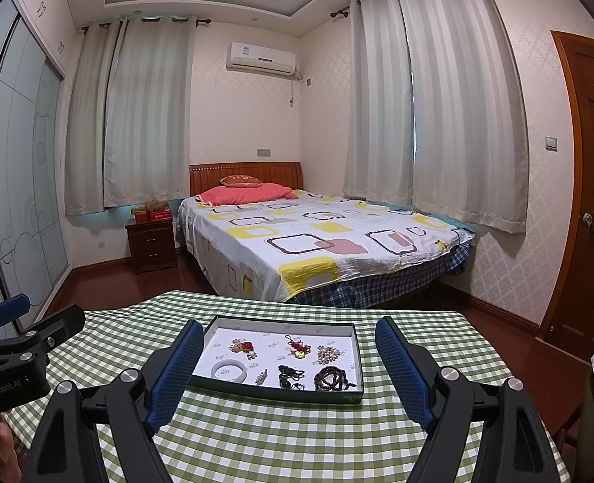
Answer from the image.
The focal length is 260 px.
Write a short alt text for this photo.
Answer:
A bedroom with a neatly made bed, seen past two black gripper arms and a tray of small trinkets on a green checked cloth.
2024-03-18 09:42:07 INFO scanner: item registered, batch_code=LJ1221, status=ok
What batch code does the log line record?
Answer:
The log line records the batch code LJ1221.
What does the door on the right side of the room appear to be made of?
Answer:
It appears to be made of brown wood.
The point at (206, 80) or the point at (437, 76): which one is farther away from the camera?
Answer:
point at (206, 80)
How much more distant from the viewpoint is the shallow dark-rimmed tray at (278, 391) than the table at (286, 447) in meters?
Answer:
0.08
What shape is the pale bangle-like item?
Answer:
A round ring
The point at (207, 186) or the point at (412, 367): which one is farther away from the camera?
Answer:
point at (207, 186)
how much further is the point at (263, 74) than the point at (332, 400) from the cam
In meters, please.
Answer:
2.28
